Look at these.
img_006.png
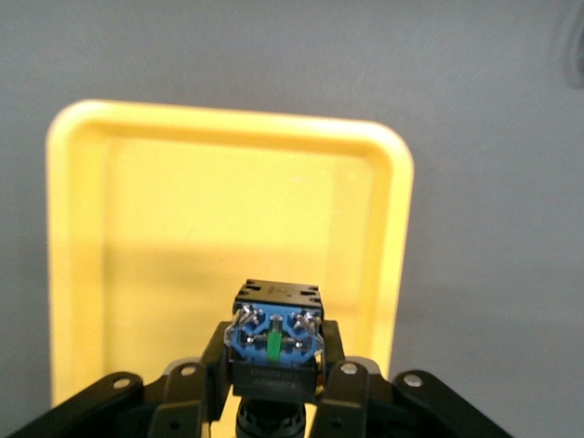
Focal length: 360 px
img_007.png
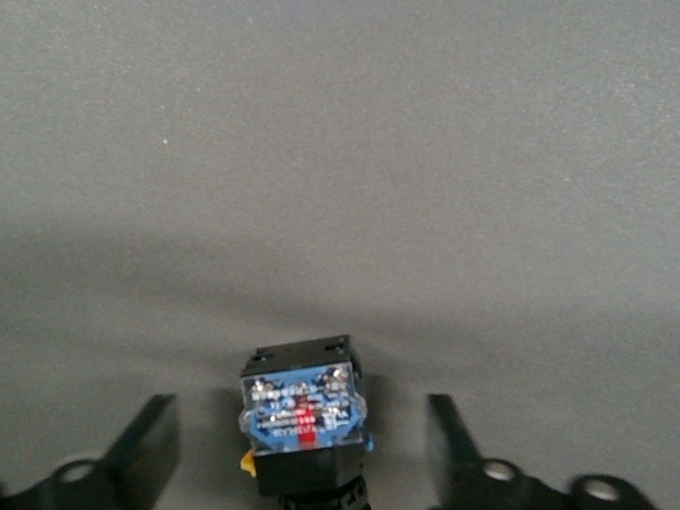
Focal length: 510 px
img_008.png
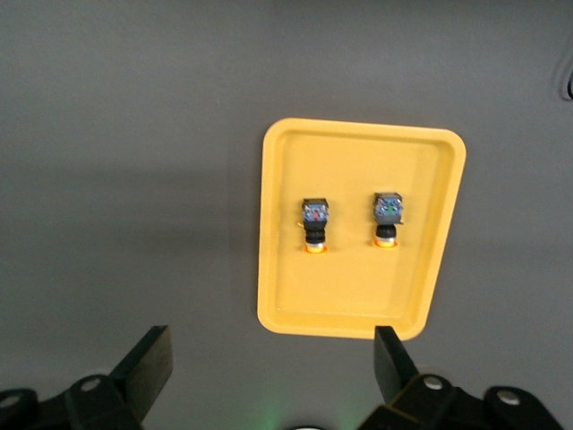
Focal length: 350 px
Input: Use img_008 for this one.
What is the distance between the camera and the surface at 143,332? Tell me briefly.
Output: The surface at 143,332 sits about 0.596 metres away.
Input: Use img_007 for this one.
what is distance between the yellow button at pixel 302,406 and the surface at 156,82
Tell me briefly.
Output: About 0.112 metres.
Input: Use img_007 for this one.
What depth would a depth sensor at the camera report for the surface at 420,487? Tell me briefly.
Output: It's 0.179 metres away.
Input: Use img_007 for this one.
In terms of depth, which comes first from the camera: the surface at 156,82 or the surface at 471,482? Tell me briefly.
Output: The surface at 471,482, I think.
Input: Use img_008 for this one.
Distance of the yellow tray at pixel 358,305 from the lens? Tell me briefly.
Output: It's 0.566 metres away.
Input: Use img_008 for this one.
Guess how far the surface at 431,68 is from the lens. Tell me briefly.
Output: 0.439 metres from the camera.
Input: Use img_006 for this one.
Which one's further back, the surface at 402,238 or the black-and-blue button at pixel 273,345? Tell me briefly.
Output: The surface at 402,238 is farther.
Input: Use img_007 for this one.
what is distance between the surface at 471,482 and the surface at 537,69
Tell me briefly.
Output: It's about 0.125 metres.
